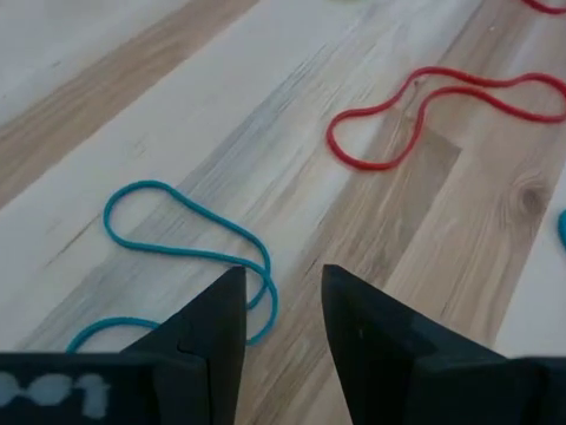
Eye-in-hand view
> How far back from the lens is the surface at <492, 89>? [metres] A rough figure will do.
Its depth is about 0.21 metres.
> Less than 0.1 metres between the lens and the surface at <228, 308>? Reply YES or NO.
YES
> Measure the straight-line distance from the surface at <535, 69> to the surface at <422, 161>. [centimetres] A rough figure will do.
Roughly 11 centimetres in a straight line.
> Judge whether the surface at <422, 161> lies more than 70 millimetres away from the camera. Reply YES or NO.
YES
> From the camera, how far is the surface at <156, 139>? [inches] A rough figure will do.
Maybe 6 inches.
